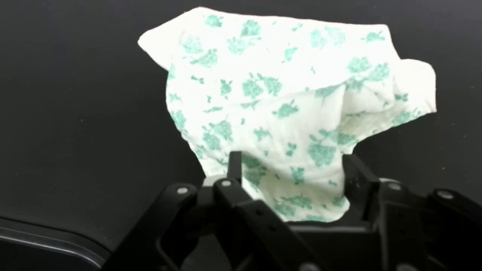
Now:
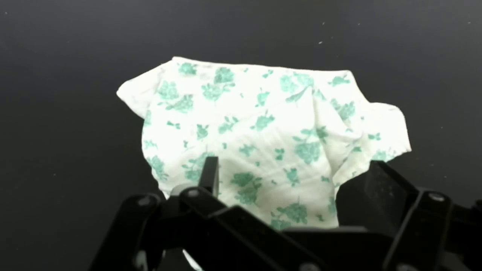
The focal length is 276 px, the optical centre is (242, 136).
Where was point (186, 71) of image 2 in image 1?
[212, 24]
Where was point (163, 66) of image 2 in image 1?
[188, 16]
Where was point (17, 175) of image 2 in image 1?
[48, 120]
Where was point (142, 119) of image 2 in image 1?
[166, 72]
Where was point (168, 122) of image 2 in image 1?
[192, 77]
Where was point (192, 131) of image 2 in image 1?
[216, 87]
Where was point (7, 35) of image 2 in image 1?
out of view
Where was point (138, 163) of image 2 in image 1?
[161, 112]
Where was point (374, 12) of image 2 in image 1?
out of view
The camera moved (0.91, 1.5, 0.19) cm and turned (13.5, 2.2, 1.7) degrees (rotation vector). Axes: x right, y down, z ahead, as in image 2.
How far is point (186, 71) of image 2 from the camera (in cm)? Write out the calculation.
In image 1: (212, 24)
Lens distortion: small
Without the rotation = (212, 24) rotated by (-13.5, -2.2, -1.7) degrees = (201, 95)
Disparity in y = 95 - 71 = 24 px
Pixels from centre = 95 - 136 = -41 px
Depth = (focal length * move down - pixels from centre * move ahead) / disparity = (276 * 1.5 - (-41) * 0.19) / 24 = (414 - (-7.79)) / 24 = 421.79 / 24 = 17.6 cm
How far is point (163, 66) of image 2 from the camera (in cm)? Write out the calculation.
In image 1: (188, 16)
Lens distortion: small
Without the rotation = (188, 16) rotated by (-13.5, -2.2, -1.7) degrees = (179, 88)
Disparity in y = 88 - 66 = 22 px
Pixels from centre = 88 - 136 = -48 px
Depth = (focal length * move down - pixels from centre * move ahead) / disparity = (276 * 1.5 - (-48) * 0.19) / 22 = (414 - (-9.12)) / 22 = 423.12 / 22 = 19.2 cm
